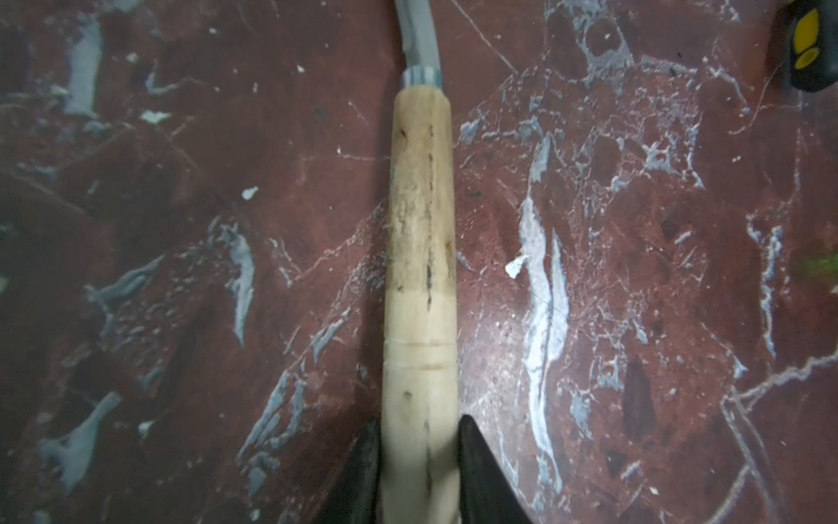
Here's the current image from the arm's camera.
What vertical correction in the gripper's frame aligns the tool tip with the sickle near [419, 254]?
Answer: Up by 4.8 cm
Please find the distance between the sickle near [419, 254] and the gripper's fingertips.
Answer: Approx. 5.3 cm
